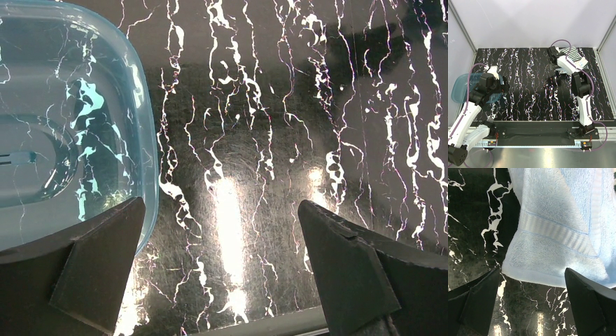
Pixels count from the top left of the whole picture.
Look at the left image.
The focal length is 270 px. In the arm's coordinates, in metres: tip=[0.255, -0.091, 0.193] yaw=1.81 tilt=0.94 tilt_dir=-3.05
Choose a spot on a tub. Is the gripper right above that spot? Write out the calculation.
Tub: pixel (63, 126)
Where the gripper would land: (191, 195)
Offset right in the image ≈ -0.147 m
Offset up in the image ≈ 0.075 m
Image right, in the arm's axes = (cos(yaw), sin(yaw)) = (cos(1.81), sin(1.81)) = (-0.237, 0.972)
Image up, in the arm's axes = (-sin(yaw), cos(yaw)) = (-0.972, -0.237)
Move = offset right × image right + offset up × image up = -0.147 × (-0.237, 0.972) + 0.075 × (-0.972, -0.237) = (-0.038, -0.161) m
Goal = tip + move = (0.255, -0.091) + (-0.038, -0.161) = (0.217, -0.252) m
Distance to move = √((-0.038)² + (-0.161)²) = 0.165 m
Lined up (within 0.02 m)? 0.165 ≥ 0.02, so no
